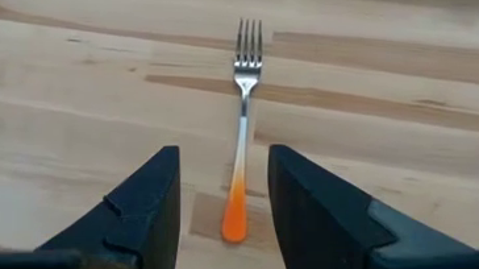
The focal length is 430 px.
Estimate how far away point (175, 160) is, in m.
0.095
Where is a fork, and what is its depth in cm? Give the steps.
Location: (248, 67)
Opposite edges: (235, 243), (251, 20)
Size in the image = √((251 − 235)² + (243 − 20)²) = 224 px
Real size ≈ 21.5 cm
Depth = focal length × real size / size in the image = 430 × 21.5 / 224 = 41.3 cm
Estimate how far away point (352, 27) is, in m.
0.420
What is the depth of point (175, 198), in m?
0.087
